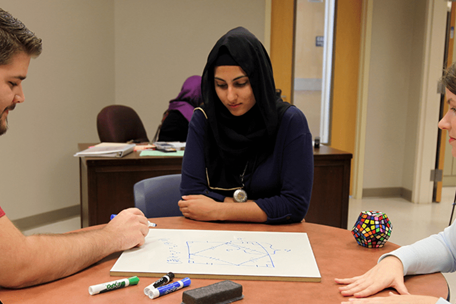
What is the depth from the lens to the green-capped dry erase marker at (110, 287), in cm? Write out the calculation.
Edge pixels: (88, 291), (139, 278)
Physical size across the line of sight ≈ 11.2 cm
Size in pixels = √((139 - 88)² + (291 - 278)²) = 53 px
Focal length ≈ 460 px
Distance from the camera = focal length × physical size / size in pixels = 460 × 11.2 / 53 = 97.2 cm
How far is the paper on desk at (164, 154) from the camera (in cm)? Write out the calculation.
Edge pixels: (140, 153), (184, 153)
Physical size across the line of sight ≈ 29.7 cm
Size in pixels = 184 - 140 = 44 px
Distance from the camera = focal length × physical size / size in pixels = 460 × 29.7 / 44 = 310.5 cm
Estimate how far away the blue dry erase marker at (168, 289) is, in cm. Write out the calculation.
Edge pixels: (146, 295), (190, 280)
Physical size across the line of sight ≈ 9.9 cm
Size in pixels = √((190 - 146)² + (295 - 280)²) = 46 px
Distance from the camera = focal length × physical size / size in pixels = 460 × 9.9 / 46 = 99.0 cm
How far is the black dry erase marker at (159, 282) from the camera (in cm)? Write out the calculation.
Edge pixels: (144, 293), (174, 274)
Physical size across the line of sight ≈ 7.9 cm
Size in pixels = √((174 - 144)² + (293 - 274)²) = 36 px
Distance from the camera = focal length × physical size / size in pixels = 460 × 7.9 / 36 = 100.9 cm
